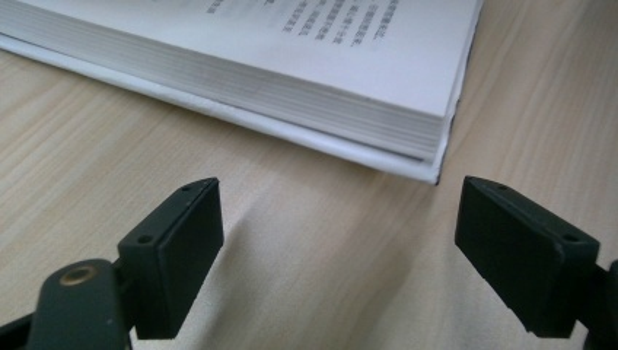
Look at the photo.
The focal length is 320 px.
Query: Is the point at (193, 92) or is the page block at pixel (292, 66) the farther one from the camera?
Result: The point at (193, 92)
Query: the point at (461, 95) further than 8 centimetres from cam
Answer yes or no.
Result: Yes
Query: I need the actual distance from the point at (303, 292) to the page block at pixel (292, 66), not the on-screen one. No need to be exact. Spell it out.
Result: Eight centimetres
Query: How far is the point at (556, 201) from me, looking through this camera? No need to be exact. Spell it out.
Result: Thirteen centimetres
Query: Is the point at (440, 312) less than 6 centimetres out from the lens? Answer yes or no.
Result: No
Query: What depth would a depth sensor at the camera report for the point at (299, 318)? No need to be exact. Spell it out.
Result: Eleven centimetres
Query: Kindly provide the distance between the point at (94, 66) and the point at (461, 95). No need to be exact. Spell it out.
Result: Sixteen centimetres
